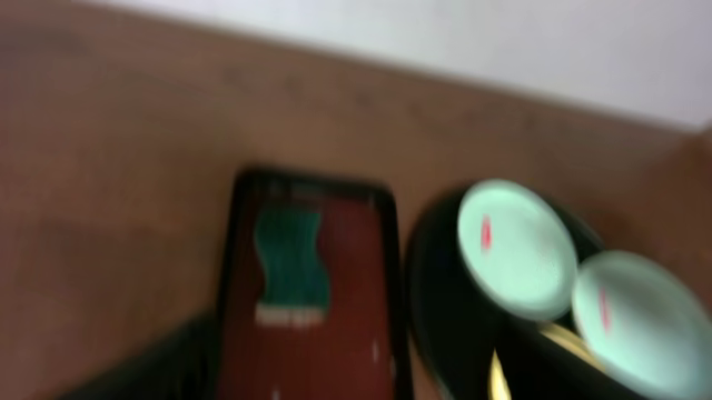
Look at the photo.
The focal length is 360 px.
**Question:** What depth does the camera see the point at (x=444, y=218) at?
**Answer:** 48.7 cm

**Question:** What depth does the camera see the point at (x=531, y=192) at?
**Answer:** 55.5 cm

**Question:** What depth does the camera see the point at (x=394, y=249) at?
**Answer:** 43.0 cm

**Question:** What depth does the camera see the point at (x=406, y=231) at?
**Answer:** 47.0 cm

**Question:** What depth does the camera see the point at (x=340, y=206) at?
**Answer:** 45.2 cm

